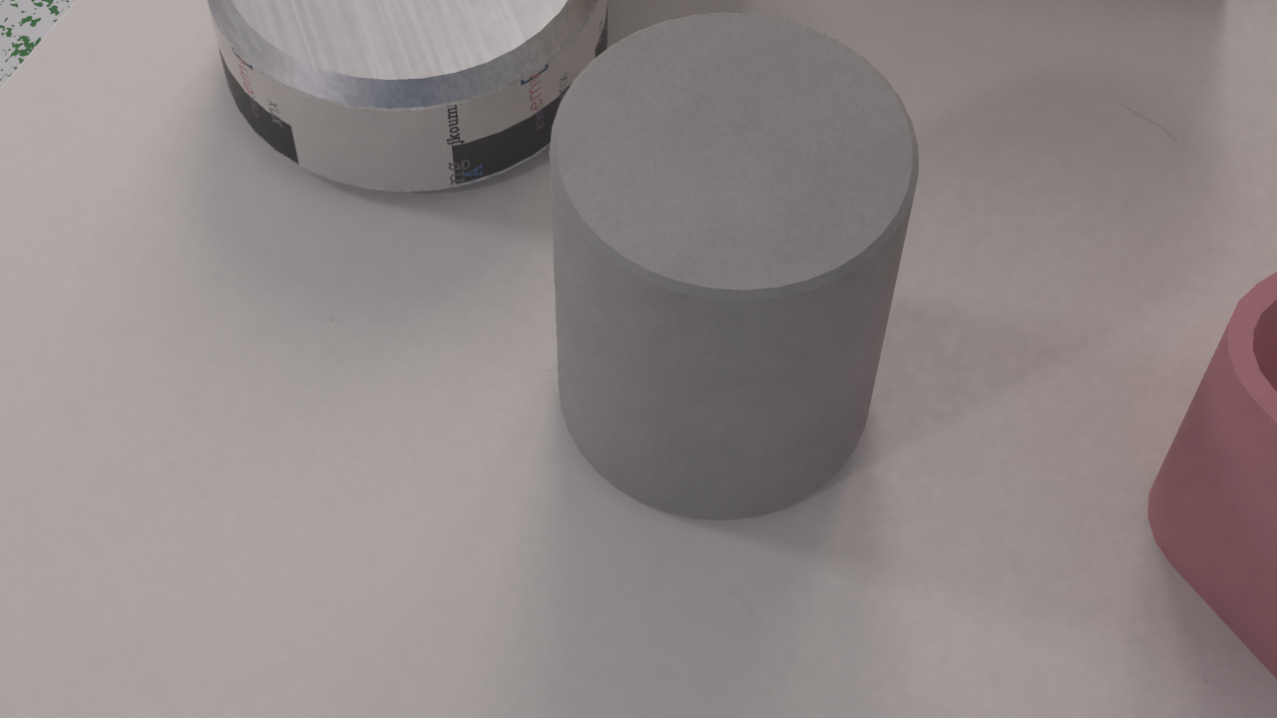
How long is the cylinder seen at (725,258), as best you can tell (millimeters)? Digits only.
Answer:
95
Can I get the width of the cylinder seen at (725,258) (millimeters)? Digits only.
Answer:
59
